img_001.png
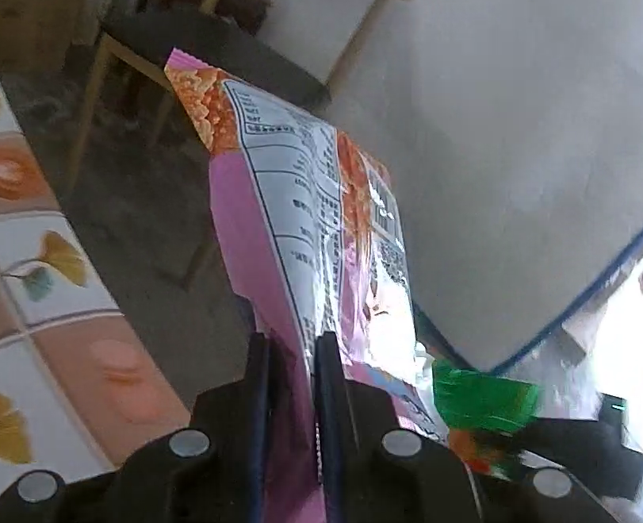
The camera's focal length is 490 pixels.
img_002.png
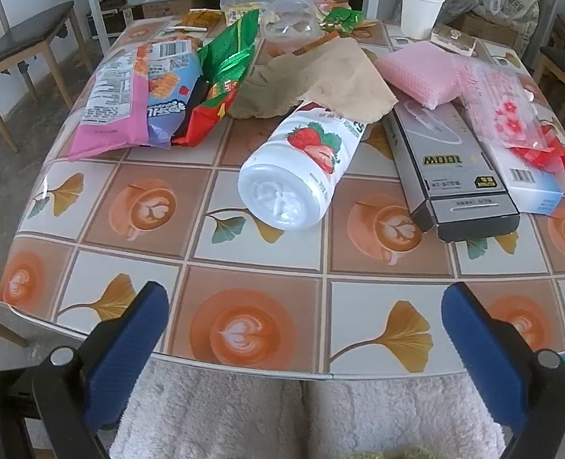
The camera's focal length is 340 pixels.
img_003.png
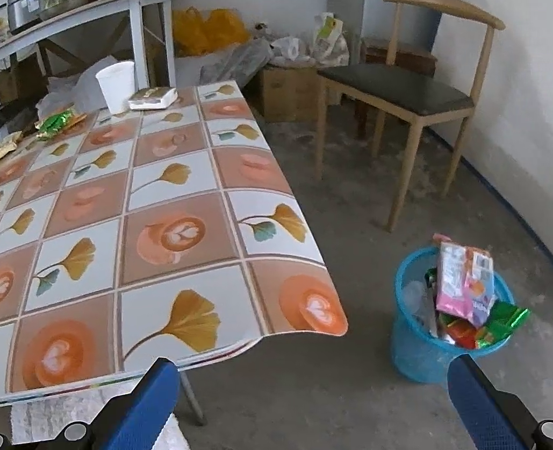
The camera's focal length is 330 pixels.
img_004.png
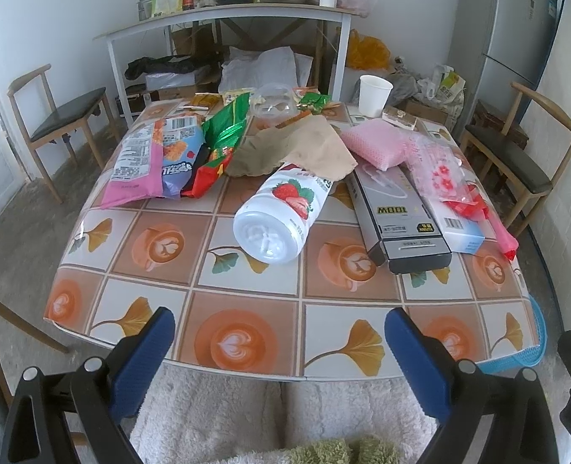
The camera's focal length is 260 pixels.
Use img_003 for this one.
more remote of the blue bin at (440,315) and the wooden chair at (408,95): The wooden chair.
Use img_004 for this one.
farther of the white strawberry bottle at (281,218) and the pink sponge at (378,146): The pink sponge.
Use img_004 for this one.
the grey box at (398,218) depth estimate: 26 cm.
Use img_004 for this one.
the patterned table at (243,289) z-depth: 23 cm.
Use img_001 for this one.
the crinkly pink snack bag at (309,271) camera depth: 12 cm.
